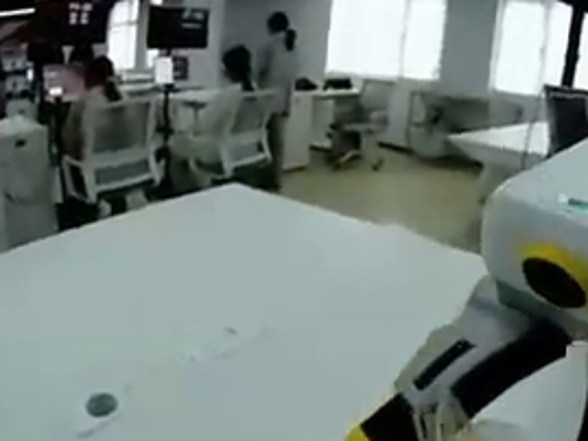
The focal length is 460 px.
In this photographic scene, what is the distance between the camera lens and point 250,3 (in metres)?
6.539

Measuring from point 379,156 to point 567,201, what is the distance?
5.089 meters

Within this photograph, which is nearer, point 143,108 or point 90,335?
point 90,335

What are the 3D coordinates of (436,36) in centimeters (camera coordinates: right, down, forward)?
(154.2, -218.0, 491.1)

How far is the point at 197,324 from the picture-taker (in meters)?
0.657

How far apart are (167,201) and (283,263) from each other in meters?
0.482

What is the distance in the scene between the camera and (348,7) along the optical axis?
18.197 ft

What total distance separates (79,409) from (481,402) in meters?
0.482

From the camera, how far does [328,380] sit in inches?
20.93

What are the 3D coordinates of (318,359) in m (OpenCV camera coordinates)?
(0.026, 0.175, 0.573)

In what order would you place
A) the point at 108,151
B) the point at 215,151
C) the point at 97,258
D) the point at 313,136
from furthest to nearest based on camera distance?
1. the point at 313,136
2. the point at 215,151
3. the point at 108,151
4. the point at 97,258

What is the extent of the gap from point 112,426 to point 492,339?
448mm

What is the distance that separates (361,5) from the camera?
17.818ft

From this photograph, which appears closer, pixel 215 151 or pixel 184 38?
pixel 215 151

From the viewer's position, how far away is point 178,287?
2.490ft

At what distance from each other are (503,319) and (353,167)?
469.8 centimetres

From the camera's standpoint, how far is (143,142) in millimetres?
2827

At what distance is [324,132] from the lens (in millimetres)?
4993

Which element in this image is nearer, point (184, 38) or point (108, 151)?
point (108, 151)

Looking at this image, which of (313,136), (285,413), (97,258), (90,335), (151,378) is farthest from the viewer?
(313,136)

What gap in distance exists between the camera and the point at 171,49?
140.87 inches

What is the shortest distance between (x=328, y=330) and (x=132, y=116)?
2.455 meters

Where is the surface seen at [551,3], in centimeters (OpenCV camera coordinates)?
(256.7, -240.1, 397.3)
